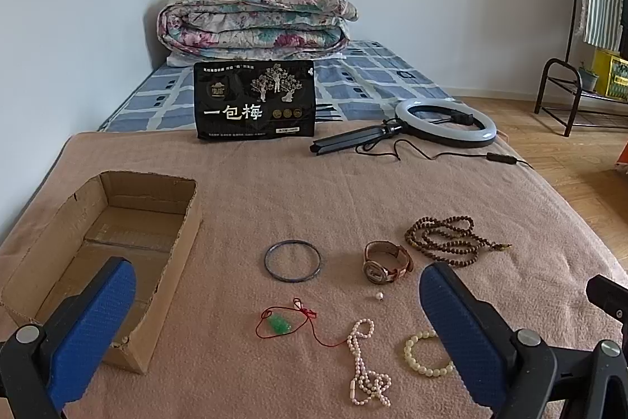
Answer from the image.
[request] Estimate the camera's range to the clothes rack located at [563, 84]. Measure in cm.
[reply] Estimated at 144.3 cm.
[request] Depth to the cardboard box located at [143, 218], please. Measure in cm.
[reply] Close to 46.5 cm.
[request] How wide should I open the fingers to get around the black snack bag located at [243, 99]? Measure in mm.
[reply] Approximately 149 mm.
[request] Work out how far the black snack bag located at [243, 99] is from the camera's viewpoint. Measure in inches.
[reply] It's roughly 25.8 in from the lens.
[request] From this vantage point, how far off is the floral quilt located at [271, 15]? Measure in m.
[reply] The floral quilt located at [271, 15] sits about 1.187 m away.
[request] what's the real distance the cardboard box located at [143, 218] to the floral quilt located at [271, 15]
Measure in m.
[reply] My estimate is 0.966 m.
